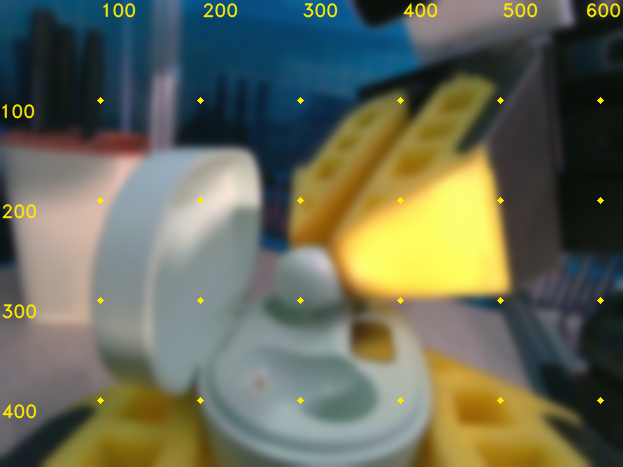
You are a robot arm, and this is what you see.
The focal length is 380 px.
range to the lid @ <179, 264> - 71 millimetres
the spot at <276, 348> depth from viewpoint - 71 millimetres
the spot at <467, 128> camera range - 82 millimetres
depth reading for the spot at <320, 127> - 713 millimetres
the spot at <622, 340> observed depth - 347 millimetres
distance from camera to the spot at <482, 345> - 527 millimetres
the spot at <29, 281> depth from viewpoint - 401 millimetres
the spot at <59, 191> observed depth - 369 millimetres
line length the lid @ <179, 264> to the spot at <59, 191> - 375 millimetres
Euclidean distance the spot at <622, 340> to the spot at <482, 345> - 196 millimetres
